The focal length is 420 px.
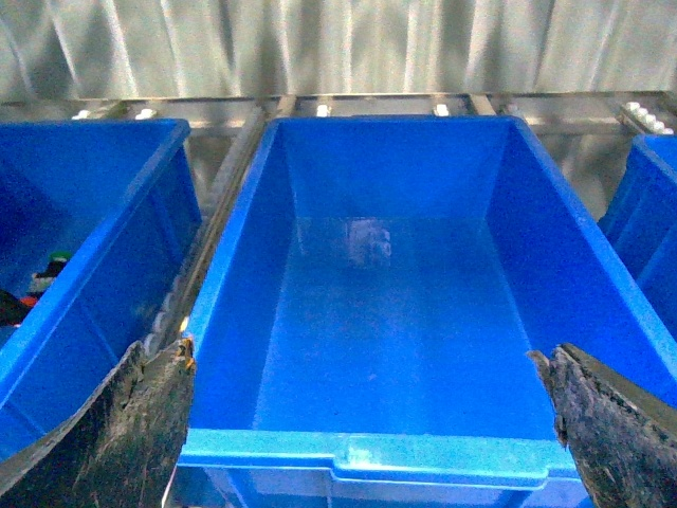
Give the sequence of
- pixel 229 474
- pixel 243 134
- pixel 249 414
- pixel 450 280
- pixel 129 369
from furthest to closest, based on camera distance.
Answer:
pixel 243 134
pixel 450 280
pixel 249 414
pixel 229 474
pixel 129 369

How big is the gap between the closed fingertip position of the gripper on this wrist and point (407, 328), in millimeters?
458

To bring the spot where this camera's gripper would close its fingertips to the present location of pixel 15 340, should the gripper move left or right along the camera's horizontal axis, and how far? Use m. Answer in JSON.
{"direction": "left", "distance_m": 0.258}

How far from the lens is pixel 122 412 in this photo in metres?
0.075

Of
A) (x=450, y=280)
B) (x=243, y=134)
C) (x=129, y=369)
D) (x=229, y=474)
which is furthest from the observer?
(x=243, y=134)

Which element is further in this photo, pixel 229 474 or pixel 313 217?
pixel 313 217

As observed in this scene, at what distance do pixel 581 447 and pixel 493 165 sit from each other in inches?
24.41

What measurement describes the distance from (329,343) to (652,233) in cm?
40.2

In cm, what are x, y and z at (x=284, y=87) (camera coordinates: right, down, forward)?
(-13.9, -43.4, 106.0)

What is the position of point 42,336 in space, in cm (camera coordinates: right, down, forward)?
(-23.7, 6.2, 33.4)

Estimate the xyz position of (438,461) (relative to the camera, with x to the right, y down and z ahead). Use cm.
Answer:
(5.5, 11.3, 23.4)

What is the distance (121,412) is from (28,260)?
73.8cm

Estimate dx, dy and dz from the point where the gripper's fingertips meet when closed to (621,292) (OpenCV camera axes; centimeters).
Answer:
(22.1, 0.5, 23.8)

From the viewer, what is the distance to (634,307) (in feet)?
1.068

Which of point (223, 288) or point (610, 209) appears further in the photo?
point (610, 209)

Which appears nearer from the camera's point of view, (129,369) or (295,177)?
(129,369)

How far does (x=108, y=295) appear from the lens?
42.9cm

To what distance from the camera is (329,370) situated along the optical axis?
498 millimetres

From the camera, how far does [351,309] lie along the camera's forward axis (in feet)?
1.886

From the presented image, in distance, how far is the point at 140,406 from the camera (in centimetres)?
7.8

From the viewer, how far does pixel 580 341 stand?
399 millimetres

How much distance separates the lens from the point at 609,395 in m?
0.079

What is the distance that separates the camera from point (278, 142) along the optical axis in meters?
0.627

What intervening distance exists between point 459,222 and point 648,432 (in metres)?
0.671

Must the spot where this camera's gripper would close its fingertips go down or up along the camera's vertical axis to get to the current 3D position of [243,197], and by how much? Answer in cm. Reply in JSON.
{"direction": "up", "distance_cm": 9.4}

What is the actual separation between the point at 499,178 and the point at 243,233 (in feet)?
1.376

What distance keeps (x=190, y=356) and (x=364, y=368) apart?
419mm
